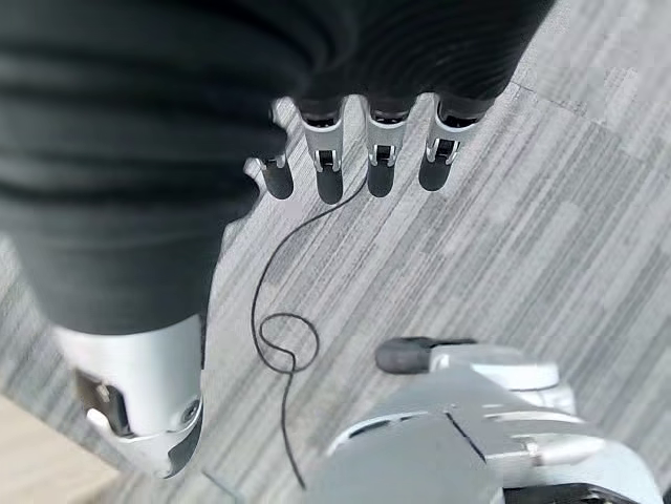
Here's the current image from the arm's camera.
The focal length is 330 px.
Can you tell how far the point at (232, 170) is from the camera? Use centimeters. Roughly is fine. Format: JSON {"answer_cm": 7}
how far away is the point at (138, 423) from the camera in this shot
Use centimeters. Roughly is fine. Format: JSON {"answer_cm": 8}
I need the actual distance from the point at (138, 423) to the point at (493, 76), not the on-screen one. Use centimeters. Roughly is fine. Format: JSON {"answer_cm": 12}
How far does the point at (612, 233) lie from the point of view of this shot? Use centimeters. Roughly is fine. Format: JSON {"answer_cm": 57}
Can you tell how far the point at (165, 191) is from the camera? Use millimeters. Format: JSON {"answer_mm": 55}
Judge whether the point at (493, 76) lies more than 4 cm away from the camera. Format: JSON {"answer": true}
